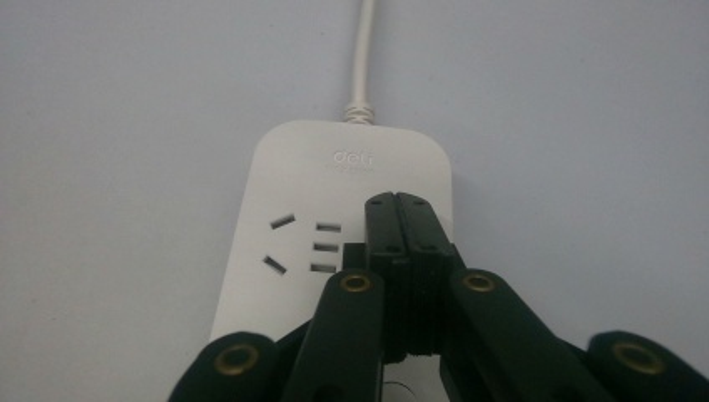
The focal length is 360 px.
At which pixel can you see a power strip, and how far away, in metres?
(335, 168), 0.137 metres
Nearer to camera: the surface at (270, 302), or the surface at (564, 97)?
the surface at (270, 302)
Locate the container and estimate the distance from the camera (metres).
I can't spot any container.
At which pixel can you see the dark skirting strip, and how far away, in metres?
The camera can't see the dark skirting strip from here.
